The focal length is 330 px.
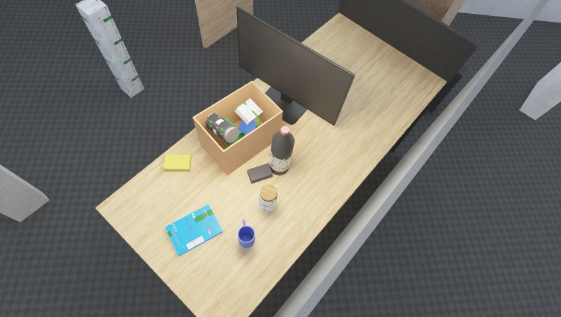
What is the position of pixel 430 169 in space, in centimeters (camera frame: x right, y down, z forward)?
(110.6, 8.1, 246.7)

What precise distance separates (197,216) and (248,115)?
46.3 cm

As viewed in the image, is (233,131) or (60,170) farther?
(60,170)

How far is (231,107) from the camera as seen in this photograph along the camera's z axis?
1.449 meters

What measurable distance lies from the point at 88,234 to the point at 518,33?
2.383 m

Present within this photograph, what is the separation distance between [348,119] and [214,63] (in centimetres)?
155.6

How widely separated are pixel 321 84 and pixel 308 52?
0.151 meters

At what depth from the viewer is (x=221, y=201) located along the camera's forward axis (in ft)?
4.580

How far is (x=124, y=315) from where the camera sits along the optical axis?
1888 millimetres

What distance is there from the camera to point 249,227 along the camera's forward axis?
49.92 inches

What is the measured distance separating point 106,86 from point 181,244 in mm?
1838

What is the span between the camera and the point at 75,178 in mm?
2230

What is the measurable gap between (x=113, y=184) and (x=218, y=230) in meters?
1.260

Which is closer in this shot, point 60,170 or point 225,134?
point 225,134

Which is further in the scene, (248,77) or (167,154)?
(248,77)

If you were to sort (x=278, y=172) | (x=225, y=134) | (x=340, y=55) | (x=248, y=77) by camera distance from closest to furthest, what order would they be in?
(x=225, y=134)
(x=278, y=172)
(x=340, y=55)
(x=248, y=77)

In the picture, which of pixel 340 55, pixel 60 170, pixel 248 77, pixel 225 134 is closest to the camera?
pixel 225 134

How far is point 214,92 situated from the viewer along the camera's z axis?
263.7 centimetres

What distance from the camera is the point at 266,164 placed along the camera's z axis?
4.771ft

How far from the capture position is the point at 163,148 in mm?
2378

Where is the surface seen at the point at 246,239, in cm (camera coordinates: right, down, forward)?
(-13.5, 32.2, 132.9)

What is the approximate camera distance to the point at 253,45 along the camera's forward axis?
145.3cm

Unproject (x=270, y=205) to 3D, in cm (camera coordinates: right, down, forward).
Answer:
(-3.8, 18.3, 131.4)
